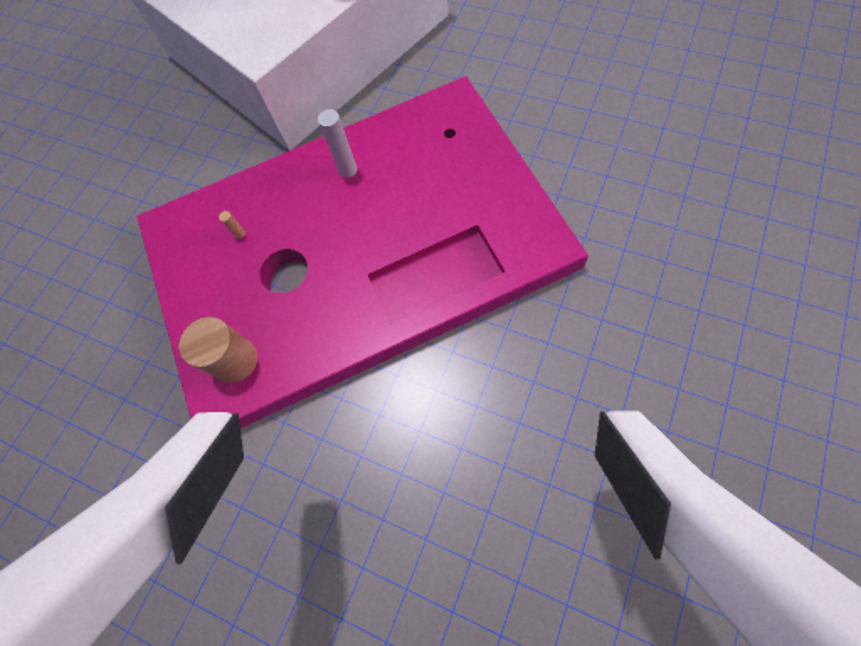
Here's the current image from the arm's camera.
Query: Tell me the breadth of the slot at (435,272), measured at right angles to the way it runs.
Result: 23mm
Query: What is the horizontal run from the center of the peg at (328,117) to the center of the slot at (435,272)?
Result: 63mm
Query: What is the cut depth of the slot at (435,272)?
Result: 5mm
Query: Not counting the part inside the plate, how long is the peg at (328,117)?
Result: 30mm
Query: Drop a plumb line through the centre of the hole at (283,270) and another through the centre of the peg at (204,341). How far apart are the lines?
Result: 39mm
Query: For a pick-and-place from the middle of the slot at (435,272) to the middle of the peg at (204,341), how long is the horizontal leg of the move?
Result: 82mm
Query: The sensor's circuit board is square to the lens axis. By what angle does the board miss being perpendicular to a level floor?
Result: 68 deg
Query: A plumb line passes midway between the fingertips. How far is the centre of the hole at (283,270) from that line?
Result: 94mm
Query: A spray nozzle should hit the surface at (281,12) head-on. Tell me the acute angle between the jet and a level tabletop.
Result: 90 deg
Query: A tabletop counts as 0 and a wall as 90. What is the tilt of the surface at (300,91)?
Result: 90 deg
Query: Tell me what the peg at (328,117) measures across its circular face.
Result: 8mm
